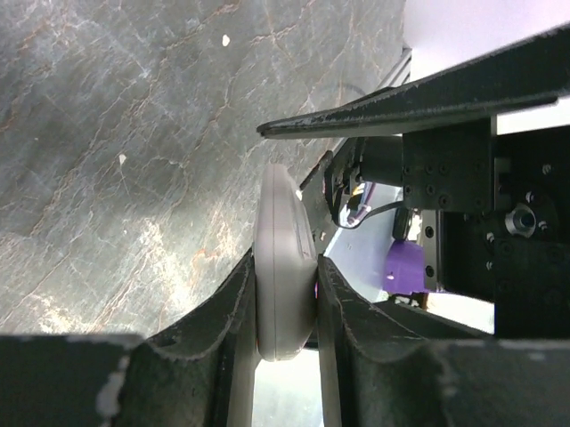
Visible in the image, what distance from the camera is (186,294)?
0.798ft

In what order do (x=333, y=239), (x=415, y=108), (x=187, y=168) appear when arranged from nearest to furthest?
(x=415, y=108) < (x=187, y=168) < (x=333, y=239)

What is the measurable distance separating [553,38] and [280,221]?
0.100 metres

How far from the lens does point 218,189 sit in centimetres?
25.0

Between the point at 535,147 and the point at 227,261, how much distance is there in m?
0.201

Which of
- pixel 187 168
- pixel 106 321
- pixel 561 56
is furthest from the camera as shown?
pixel 187 168

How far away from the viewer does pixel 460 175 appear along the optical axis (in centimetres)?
16.4

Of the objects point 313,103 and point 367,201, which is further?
point 367,201

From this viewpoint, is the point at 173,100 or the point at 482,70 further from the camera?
the point at 173,100

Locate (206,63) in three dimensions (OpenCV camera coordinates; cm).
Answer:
(-4.4, -8.4, 21.4)

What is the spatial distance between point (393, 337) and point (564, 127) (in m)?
0.117

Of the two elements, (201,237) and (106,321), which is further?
(201,237)

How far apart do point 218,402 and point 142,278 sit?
0.156 meters

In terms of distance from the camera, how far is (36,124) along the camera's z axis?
14.1cm

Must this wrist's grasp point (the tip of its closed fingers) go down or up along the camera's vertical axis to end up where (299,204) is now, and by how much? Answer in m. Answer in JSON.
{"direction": "up", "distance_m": 0.023}

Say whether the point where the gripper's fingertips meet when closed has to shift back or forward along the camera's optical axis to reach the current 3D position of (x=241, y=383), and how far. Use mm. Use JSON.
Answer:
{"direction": "back", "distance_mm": 60}

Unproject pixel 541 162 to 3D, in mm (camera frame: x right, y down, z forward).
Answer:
(101, -20, 147)

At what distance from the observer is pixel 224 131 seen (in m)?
0.243

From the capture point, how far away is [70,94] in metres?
0.150

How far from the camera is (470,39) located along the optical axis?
0.618m

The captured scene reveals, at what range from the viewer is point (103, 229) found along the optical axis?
0.176 m

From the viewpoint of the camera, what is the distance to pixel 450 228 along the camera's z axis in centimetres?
18.6

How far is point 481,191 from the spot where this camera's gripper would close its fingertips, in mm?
85

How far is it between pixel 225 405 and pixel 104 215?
13.4 centimetres

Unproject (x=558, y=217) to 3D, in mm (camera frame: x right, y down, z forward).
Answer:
(105, 2, 143)

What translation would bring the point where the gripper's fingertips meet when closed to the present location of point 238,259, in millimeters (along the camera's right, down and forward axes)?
(-36, 15, 142)

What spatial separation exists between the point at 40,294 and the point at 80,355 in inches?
5.81
